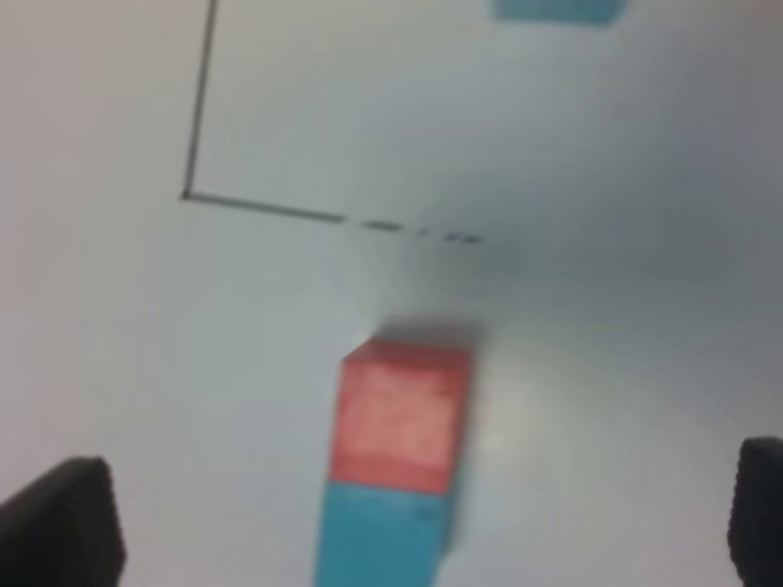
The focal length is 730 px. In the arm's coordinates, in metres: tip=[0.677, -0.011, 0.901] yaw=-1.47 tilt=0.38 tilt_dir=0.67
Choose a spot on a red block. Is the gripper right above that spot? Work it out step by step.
Red block: pixel (404, 391)
Where the gripper would land: (492, 344)
Error right in the image ≈ -0.023 m
Error up in the image ≈ -0.008 m
Image right, in the arm's axes = (cos(yaw), sin(yaw)) = (cos(-1.47), sin(-1.47)) = (0.101, -0.995)
Image up, in the arm's axes = (-sin(yaw), cos(yaw)) = (0.995, 0.101)
Move = error right × image right + error up × image up = -0.023 × (0.101, -0.995) + (-0.008) × (0.995, 0.101) = (-0.010, 0.022) m
Goal = tip + move = (0.677, -0.011) + (-0.010, 0.022) = (0.667, 0.011) m
Length of the move = √((-0.010)² + 0.022²) = 0.024 m
Lined up (within 0.02 m)? 0.024 ≥ 0.02, so no
